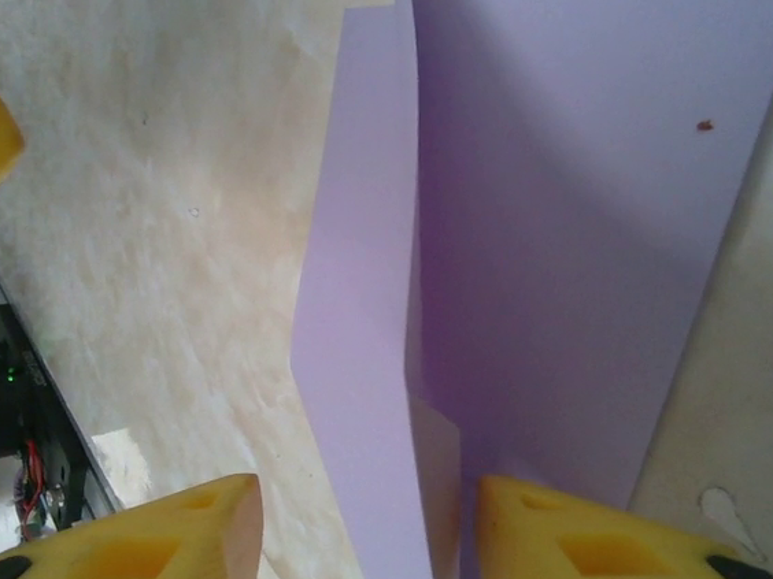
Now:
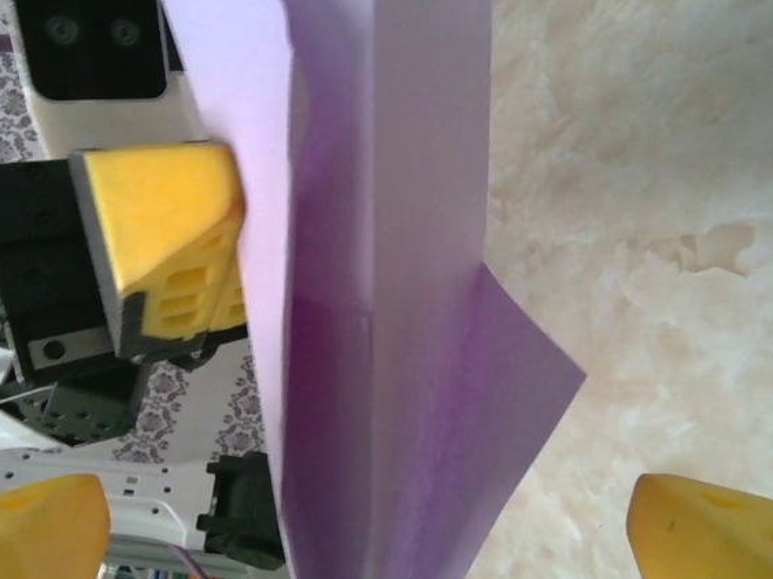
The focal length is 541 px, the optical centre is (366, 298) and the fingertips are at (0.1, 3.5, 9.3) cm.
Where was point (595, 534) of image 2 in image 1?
[273, 467]
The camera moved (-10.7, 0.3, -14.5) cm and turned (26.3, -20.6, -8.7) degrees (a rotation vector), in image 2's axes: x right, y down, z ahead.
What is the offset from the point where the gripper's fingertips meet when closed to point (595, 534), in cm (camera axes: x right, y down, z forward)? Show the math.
Same point in image 1: (273, 467)
Lens distortion: small
With the camera's turn undone = (273, 467) rotated by (-26.3, 20.6, 8.7) degrees = (419, 805)
Parallax in y = 805 − 534 = 271 px
Pixels from centre = 805 − 298 = 507 px
Depth = (focal length × move down − pixels from centre × move ahead) ÷ parallax = (541 × 0.3 − 507 × (-14.5)) ÷ 271 = (162.3 − (-7351.5)) ÷ 271 = 7513.8 ÷ 271 = 27.7 cm
Right of the camera ≈ 11.9 cm
Down from the camera ≈ 12.2 cm
From the fingertips = (right, down, depth) − fingertips = (11.9, 12.2, 27.7) − (0.1, 3.5, 9.3) = (11.8, 8.7, 18.4) cm
Would the fingertips close on that exact spot? no
